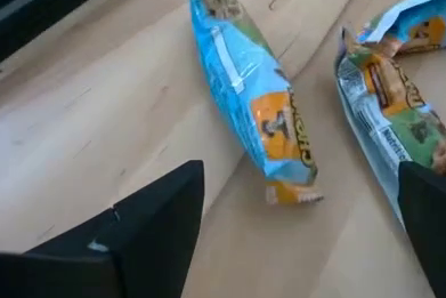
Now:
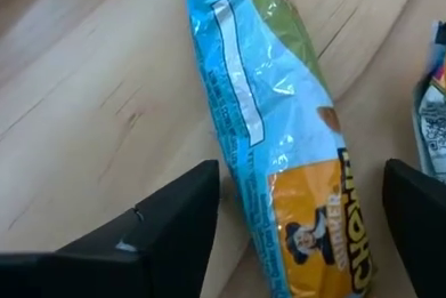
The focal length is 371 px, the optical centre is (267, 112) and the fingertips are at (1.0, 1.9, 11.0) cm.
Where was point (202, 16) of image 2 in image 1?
[203, 36]
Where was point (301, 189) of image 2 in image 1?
[268, 104]
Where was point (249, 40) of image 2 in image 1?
[232, 43]
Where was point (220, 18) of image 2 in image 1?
[214, 36]
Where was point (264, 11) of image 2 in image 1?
[241, 28]
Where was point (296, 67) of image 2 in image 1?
[260, 52]
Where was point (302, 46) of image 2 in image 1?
[264, 43]
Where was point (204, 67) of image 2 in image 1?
[205, 62]
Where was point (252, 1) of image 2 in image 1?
[233, 25]
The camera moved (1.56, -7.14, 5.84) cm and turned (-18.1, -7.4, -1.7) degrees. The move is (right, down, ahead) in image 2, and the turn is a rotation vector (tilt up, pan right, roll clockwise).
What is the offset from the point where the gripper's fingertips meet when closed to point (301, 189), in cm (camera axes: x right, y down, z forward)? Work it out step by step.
Same point in image 1: (268, 104)
Lens distortion: small
Corrected for the turn = (268, 104) rotated by (18.1, 7.4, 1.7) degrees = (320, -18)
Disparity in y = -18 − 189 = -207 px
Pixels from centre = -18 − 112 = -130 px
Depth = (focal length × move down − pixels from centre × move ahead) ÷ disparity = (371 × (-7.14) − (-130) × 5.84) ÷ (-207) = (-2648.94 − (-759.2)) ÷ (-207) = -1889.74 ÷ (-207) = 9.1 cm
Right of the camera = (x − centre x) × depth ÷ focal length = (301 − 267) × 9.1 ÷ 371 = 0.8 cm
Down from the camera = (y − centre y) × depth ÷ focal length = (189 − 112) × 9.1 ÷ 371 = 1.9 cm
Offset = (right, down, depth) − fingertips = (0.8, 1.9, 9.1) − (1.0, 1.9, 11.0) = (-0.2, 0.0, -1.9) cm
Between the fingers? yes
